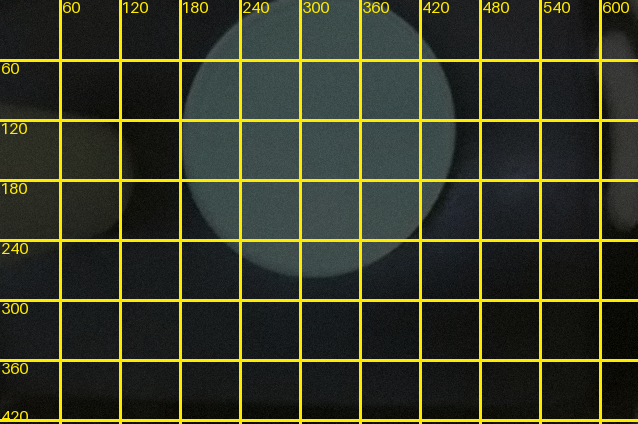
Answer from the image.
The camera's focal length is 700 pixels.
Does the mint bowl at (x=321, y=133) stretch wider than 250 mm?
no
